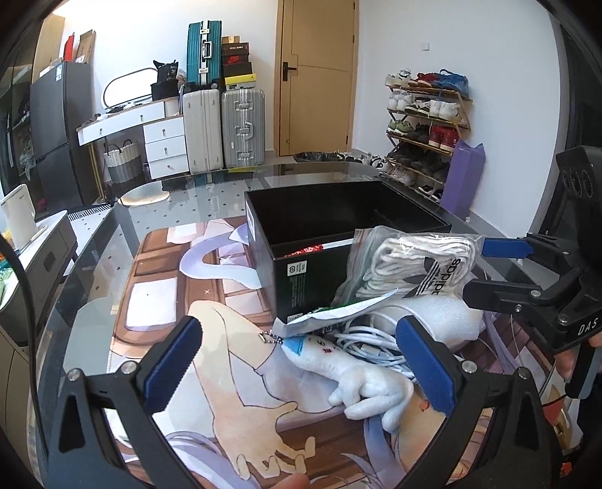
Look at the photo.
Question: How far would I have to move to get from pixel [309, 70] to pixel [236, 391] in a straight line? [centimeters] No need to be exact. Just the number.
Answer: 259

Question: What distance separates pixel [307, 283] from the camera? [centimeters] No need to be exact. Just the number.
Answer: 16

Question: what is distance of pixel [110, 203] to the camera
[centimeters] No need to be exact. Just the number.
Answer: 148

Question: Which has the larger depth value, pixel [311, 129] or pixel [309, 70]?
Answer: pixel [311, 129]

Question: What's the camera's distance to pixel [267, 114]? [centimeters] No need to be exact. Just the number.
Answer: 203

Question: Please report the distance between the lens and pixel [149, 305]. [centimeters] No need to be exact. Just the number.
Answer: 19

